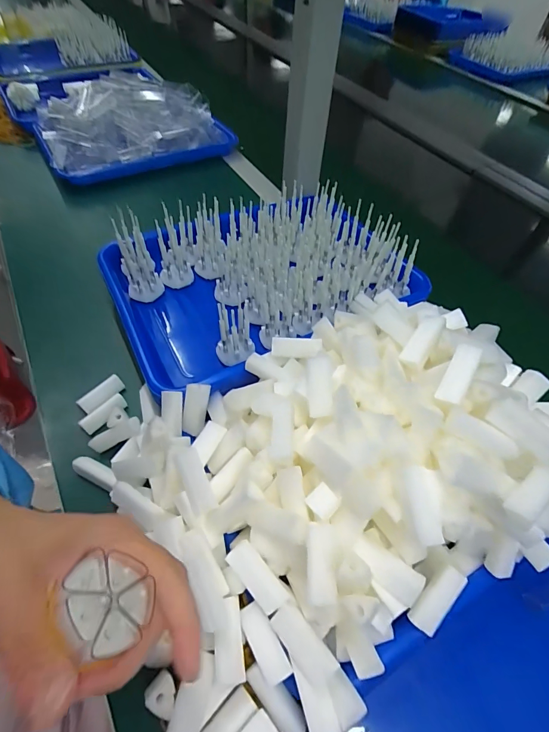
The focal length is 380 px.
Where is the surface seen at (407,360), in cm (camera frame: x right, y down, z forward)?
(10.5, -0.4, 29.8)

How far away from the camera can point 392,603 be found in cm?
23.2

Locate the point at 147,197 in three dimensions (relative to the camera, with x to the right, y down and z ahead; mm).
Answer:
(-225, -298, 665)

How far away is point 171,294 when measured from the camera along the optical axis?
451 mm

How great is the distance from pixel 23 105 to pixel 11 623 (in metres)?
1.060

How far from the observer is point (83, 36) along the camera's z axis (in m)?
1.031

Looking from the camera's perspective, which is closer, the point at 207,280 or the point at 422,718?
the point at 422,718

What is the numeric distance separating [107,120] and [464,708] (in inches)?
35.76

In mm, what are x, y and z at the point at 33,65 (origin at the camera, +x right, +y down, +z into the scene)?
(-690, -859, 1076)

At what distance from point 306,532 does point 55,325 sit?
78.8cm

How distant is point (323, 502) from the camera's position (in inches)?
9.52

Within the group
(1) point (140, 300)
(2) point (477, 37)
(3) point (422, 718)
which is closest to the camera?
(3) point (422, 718)

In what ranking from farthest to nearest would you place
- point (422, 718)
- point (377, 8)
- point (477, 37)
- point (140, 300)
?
1. point (377, 8)
2. point (477, 37)
3. point (140, 300)
4. point (422, 718)

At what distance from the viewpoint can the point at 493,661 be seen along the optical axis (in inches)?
10.67

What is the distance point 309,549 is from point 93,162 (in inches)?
27.91

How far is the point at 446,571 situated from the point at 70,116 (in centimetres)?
87.5

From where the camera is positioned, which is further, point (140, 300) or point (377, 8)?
point (377, 8)

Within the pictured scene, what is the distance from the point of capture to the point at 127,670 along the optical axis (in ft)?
0.572

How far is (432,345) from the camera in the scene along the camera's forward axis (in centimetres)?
29.9

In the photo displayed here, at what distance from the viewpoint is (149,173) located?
0.692m

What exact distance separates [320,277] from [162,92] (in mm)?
588

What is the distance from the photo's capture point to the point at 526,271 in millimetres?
1323

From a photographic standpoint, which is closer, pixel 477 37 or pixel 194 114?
pixel 194 114
